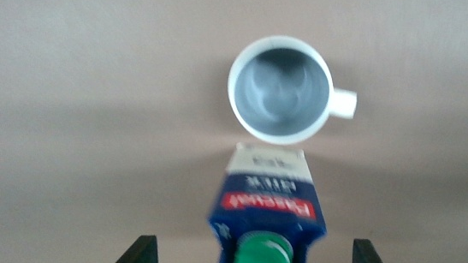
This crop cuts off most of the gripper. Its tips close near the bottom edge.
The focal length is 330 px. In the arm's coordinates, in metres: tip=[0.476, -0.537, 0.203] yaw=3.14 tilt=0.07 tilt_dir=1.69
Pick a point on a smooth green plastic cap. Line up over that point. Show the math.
Smooth green plastic cap: at (263, 260)
Where the gripper would land: (257, 238)
Gap right in the image ≈ 0.003 m
Gap up in the image ≈ -0.010 m
Image right, in the arm's axes = (cos(yaw), sin(yaw)) = (cos(3.14), sin(3.14)) = (-1.000, 0.002)
Image up, in the arm's axes = (-sin(yaw), cos(yaw)) = (-0.002, -1.000)
Move = gap right * image right + gap up * image up = 0.003 * (-1.000, 0.002) + (-0.010) * (-0.002, -1.000) = (-0.003, 0.010) m
Target = tip + move = (0.476, -0.537) + (-0.003, 0.010) = (0.473, -0.527) m
Distance to move = sqrt((-0.003)^2 + 0.010^2) = 0.010 m
Lined up to begin with (within 0.02 m)? 0.010 < 0.02, so yes
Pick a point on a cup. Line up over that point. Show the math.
Cup: at (284, 97)
Where the gripper would land: (257, 238)
Gap right in the image ≈ 0.022 m
Gap up in the image ≈ 0.068 m
Image right, in the arm's axes = (cos(yaw), sin(yaw)) = (cos(3.14), sin(3.14)) = (-1.000, 0.002)
Image up, in the arm's axes = (-sin(yaw), cos(yaw)) = (-0.002, -1.000)
Move = gap right * image right + gap up * image up = 0.022 * (-1.000, 0.002) + 0.068 * (-0.002, -1.000) = (-0.022, -0.068) m
Target = tip + move = (0.476, -0.537) + (-0.022, -0.068) = (0.454, -0.605) m
Distance to move = sqrt((-0.022)^2 + (-0.068)^2) = 0.071 m
Lined up to begin with (within 0.02 m)? 0.071 >= 0.02, so no
